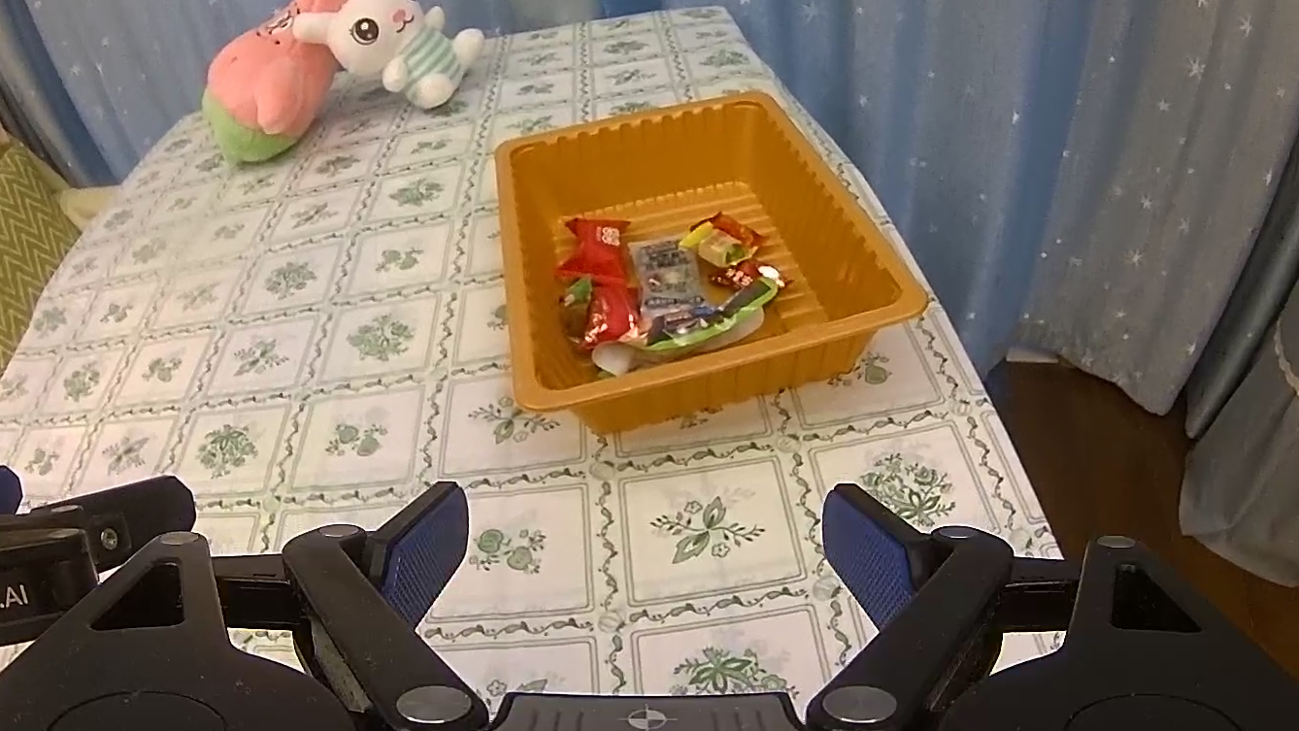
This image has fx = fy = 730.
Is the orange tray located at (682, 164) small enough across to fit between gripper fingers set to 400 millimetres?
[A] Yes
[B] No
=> A
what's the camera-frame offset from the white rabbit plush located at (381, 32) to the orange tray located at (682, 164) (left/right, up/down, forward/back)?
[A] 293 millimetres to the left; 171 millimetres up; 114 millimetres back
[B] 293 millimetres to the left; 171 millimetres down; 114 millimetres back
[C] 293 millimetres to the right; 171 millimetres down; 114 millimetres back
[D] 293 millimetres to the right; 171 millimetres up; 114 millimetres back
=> C
